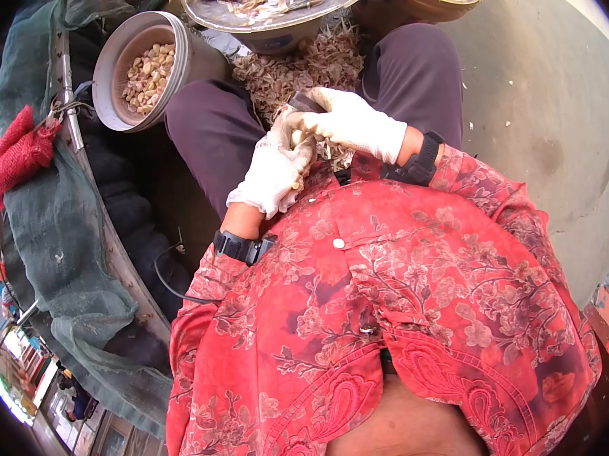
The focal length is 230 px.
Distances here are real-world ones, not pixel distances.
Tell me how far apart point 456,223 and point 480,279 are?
6.4 centimetres

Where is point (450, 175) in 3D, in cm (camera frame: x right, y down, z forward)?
(16.1, -5.6, 21.7)

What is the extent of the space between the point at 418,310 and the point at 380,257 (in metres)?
0.060

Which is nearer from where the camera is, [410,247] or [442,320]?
[442,320]

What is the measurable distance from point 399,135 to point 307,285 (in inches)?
7.13

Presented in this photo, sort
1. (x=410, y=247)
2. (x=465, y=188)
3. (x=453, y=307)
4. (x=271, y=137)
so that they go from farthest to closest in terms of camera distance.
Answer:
(x=271, y=137)
(x=465, y=188)
(x=410, y=247)
(x=453, y=307)

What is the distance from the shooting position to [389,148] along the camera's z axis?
0.758ft

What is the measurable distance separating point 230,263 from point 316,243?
13.0cm

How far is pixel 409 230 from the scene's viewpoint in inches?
7.76

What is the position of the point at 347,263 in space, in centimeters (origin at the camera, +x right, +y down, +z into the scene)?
(3.8, 3.2, 20.5)

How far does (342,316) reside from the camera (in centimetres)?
17.7

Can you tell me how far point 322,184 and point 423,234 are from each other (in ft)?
0.551

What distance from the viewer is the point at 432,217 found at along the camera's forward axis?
8.07 inches

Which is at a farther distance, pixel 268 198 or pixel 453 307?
pixel 268 198

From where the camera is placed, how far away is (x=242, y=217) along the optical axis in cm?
28.1

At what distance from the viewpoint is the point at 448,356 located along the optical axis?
12.0 centimetres

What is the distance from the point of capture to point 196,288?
0.285m

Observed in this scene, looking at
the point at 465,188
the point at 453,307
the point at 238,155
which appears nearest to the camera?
the point at 453,307

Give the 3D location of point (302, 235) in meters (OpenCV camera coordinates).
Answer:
(-0.002, 0.007, 0.230)

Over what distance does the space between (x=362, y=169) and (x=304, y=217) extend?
0.481 feet

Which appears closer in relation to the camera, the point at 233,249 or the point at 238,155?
the point at 233,249

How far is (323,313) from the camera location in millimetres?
180

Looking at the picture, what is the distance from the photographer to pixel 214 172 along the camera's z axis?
33.2 centimetres
